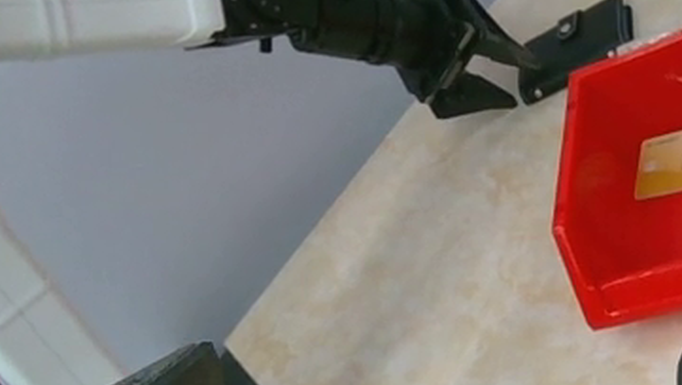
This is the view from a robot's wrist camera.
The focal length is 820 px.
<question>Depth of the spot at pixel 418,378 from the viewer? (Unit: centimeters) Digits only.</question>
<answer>60.1</answer>
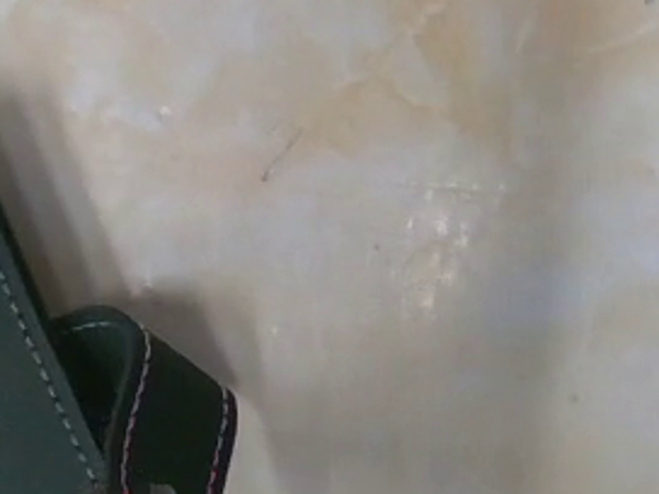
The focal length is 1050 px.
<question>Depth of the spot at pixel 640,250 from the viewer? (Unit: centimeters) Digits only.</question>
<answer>15.3</answer>
